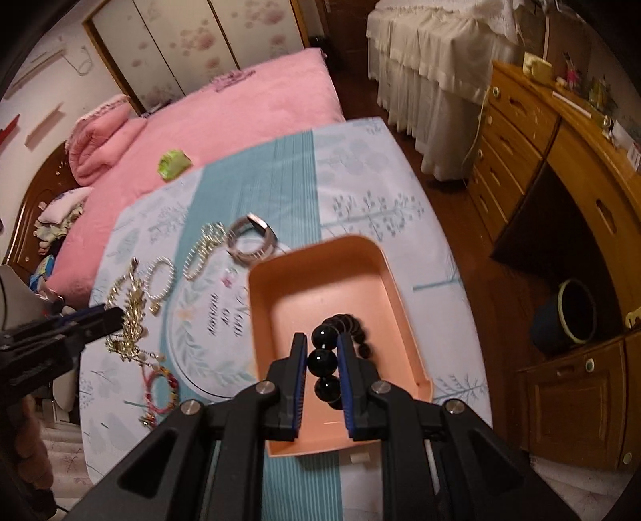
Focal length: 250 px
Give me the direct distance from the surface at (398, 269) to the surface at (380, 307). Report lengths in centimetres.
4.8
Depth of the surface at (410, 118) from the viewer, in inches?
44.3
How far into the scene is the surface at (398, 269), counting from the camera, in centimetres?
25.0
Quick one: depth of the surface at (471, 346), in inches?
7.8
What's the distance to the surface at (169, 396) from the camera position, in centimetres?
23.3
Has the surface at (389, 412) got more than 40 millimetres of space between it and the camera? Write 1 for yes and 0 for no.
1
